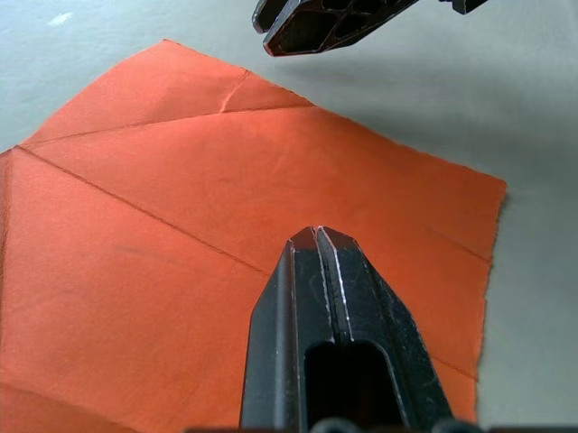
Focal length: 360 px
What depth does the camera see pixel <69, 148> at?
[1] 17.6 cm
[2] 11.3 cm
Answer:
2
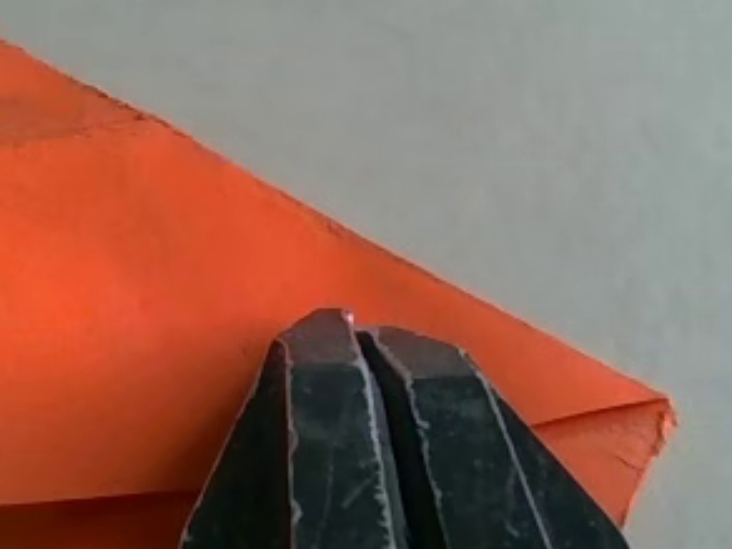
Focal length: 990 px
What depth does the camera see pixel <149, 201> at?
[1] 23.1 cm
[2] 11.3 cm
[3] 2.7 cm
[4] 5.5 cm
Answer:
2
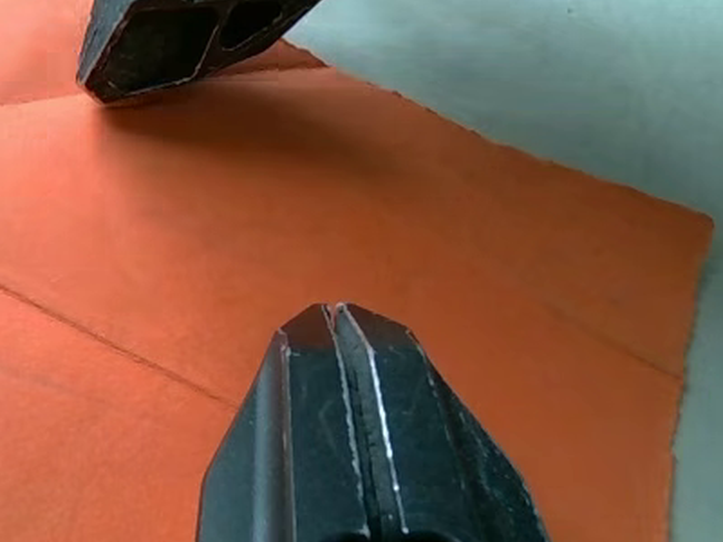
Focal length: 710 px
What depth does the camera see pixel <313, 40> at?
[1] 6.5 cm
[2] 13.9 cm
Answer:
2
